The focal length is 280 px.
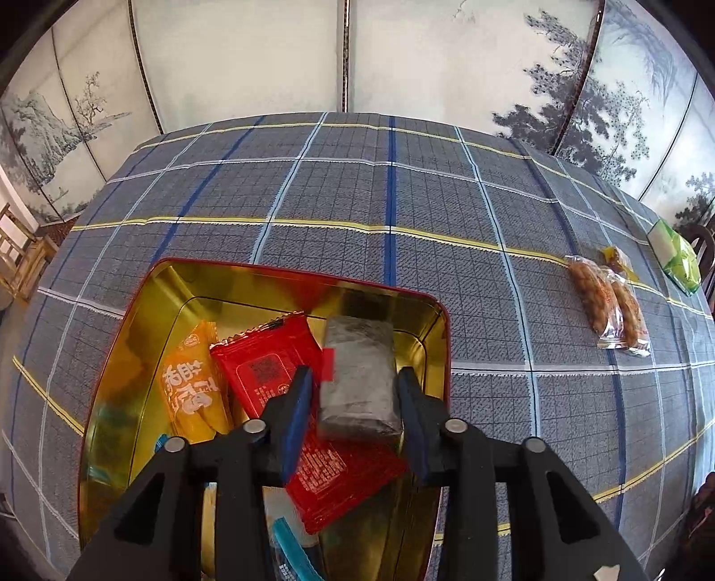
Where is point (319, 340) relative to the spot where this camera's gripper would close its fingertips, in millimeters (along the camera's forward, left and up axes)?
(34, 22, 13)

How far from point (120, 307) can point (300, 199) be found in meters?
0.196

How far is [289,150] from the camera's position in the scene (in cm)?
29.1

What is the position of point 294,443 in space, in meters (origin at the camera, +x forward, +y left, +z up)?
(0.076, 0.019, -0.043)

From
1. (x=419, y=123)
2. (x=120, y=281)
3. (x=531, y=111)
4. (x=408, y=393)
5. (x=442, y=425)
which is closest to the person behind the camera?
(x=442, y=425)

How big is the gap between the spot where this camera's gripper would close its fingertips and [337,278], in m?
0.048

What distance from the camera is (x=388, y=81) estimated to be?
1.364ft

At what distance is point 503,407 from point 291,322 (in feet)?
0.476

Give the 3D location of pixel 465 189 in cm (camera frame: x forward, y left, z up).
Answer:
(26.1, -11.8, 12.3)

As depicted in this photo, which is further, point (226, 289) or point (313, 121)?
point (313, 121)

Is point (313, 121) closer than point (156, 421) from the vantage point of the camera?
No

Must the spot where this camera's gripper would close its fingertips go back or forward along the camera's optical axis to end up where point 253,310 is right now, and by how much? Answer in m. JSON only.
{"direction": "forward", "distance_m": 0.044}

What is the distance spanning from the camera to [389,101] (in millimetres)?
456

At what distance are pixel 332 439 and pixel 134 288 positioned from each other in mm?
211

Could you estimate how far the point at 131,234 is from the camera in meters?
0.220

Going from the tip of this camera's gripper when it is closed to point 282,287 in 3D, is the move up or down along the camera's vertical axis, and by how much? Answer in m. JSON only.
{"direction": "up", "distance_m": 0.044}

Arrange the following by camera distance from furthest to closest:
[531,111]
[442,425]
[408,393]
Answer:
[531,111] → [408,393] → [442,425]

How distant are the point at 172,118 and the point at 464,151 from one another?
686mm

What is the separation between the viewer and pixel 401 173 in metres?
0.267

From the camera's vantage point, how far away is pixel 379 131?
0.325m

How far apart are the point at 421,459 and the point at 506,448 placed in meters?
0.027

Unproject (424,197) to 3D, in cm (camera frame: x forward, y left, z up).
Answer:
(24.8, -6.7, 10.4)

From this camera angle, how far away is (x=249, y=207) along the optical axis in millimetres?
235

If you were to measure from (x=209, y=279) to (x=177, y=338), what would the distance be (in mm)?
55

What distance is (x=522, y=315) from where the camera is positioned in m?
0.184

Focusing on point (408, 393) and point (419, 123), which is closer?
point (408, 393)

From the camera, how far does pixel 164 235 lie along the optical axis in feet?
0.713
